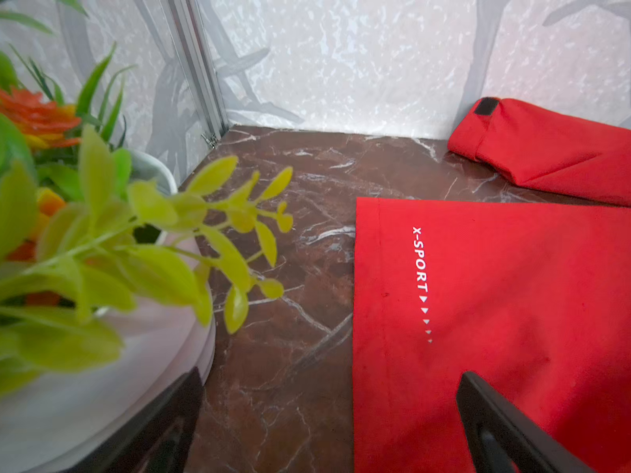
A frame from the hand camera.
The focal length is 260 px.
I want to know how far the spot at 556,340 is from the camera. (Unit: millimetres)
approximately 159 mm

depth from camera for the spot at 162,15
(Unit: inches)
approximately 13.7 in

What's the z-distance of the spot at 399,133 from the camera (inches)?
approximately 16.4 in

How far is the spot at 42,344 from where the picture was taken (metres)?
approximately 0.065 m

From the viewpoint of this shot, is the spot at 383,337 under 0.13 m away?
no

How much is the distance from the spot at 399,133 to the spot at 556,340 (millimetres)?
approximately 336 mm

